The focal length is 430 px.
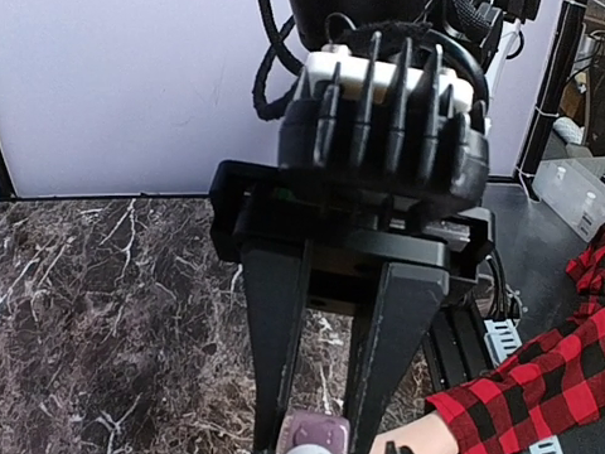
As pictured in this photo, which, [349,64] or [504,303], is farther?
[504,303]

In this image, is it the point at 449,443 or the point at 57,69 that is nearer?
the point at 449,443

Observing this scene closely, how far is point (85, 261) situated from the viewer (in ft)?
1.842

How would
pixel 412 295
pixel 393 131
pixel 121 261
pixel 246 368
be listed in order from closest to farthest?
pixel 393 131 < pixel 412 295 < pixel 246 368 < pixel 121 261

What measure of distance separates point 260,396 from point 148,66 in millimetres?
624

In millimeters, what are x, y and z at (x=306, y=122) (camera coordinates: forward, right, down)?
(65, 1, -16)

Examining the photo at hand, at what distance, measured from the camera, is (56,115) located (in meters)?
0.662

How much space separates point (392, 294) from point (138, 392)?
15.00 inches

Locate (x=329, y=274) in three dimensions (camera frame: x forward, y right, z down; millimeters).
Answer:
(151, 9, 17)

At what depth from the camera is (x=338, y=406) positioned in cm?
41.0

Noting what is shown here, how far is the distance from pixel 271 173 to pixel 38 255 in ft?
1.880

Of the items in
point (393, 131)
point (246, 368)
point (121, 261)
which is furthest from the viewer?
point (121, 261)

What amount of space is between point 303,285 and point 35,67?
28.15 inches

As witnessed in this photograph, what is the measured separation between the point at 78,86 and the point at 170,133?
18.2 cm

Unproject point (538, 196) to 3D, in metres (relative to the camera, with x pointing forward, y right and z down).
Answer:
(0.717, 0.436, -0.059)

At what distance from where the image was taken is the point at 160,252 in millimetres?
582

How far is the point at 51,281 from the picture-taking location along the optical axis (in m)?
0.528

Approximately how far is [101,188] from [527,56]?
79.1cm

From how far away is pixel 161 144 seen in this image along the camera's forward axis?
0.706 m

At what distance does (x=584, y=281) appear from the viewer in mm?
488

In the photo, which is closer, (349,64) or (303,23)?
(349,64)

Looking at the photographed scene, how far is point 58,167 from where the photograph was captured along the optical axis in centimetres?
72.5

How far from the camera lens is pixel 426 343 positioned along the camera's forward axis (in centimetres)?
47.5
